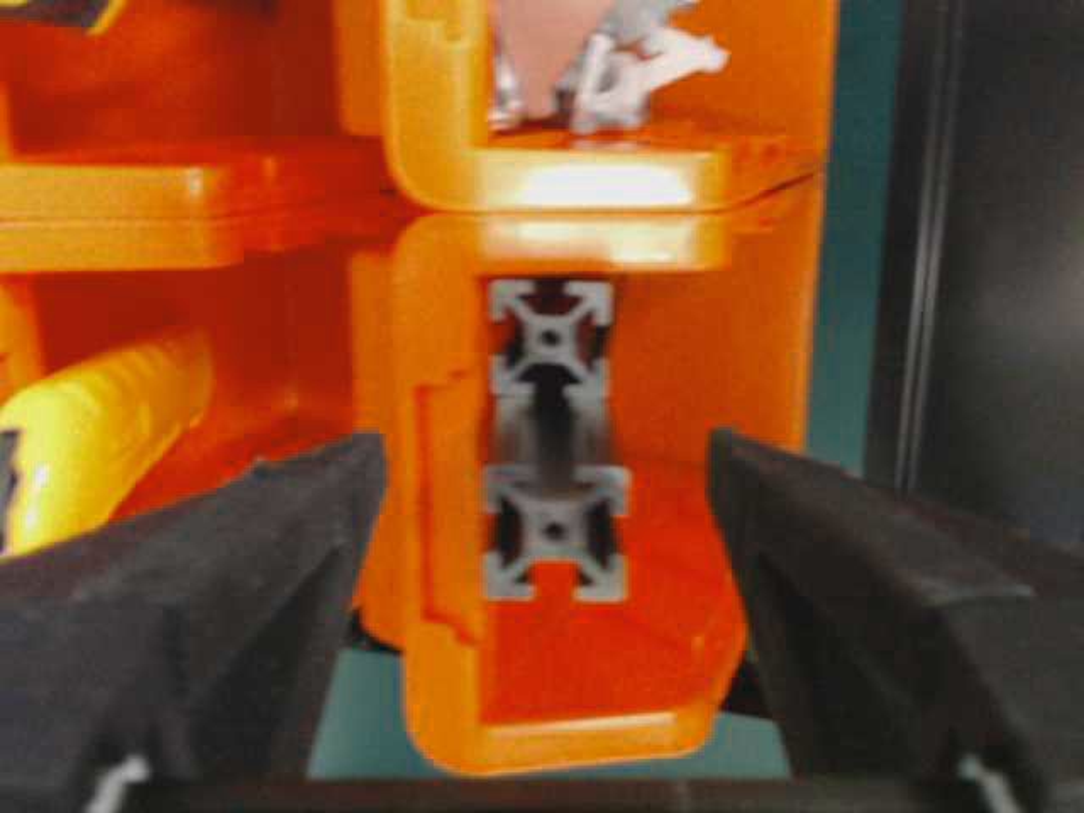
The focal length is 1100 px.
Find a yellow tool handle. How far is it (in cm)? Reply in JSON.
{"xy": [94, 425], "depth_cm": 21.9}
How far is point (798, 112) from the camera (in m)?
0.313
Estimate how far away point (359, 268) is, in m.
0.214
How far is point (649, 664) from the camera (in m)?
0.229
